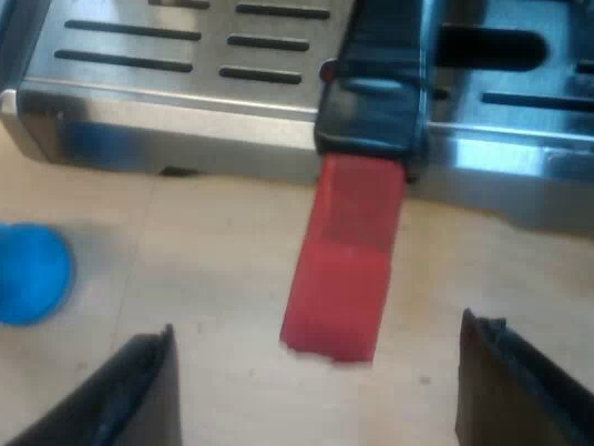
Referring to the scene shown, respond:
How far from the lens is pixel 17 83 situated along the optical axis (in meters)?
0.310

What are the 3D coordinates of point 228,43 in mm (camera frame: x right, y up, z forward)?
(-29, 76, 293)

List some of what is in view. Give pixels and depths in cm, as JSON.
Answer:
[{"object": "slotted steel drip tray", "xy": [172, 43], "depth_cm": 29.9}, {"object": "blue tamper", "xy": [6, 271], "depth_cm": 30.7}]

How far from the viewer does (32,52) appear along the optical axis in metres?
0.314

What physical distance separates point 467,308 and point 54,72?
21.0 cm

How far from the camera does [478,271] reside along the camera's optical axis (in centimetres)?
29.9

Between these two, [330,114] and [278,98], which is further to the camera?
[278,98]

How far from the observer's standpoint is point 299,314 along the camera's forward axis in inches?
5.97

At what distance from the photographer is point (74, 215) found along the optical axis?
1.139 ft

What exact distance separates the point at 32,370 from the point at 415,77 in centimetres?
24.7

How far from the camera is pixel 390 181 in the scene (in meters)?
0.156

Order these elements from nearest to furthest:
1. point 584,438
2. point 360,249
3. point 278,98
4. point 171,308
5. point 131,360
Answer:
point 584,438 → point 131,360 → point 360,249 → point 278,98 → point 171,308

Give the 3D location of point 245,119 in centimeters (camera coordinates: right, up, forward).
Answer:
(-2.1, 4.3, 28.3)

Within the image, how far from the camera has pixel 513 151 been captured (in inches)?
10.04

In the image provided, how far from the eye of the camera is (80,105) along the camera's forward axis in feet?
0.986

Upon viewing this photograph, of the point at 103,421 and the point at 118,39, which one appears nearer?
the point at 103,421

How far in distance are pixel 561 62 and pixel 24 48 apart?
233mm

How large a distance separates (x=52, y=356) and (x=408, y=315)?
0.168 metres
